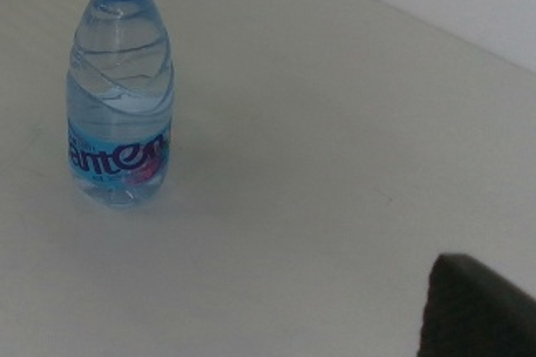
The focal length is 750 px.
The side-to-side move that centers the gripper on the bottle is 3.3 centimeters left.
